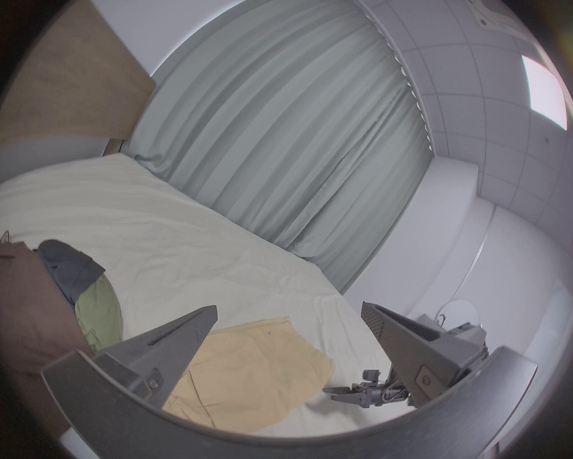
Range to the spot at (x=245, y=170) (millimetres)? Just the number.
1037
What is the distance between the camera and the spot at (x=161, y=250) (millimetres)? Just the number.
387
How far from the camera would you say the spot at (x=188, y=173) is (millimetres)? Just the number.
901
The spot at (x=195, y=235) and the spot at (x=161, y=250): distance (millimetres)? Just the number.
217
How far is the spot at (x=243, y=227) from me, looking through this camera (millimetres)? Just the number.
1210
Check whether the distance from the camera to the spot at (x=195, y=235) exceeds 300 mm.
Yes.
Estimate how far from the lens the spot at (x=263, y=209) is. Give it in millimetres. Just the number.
1202
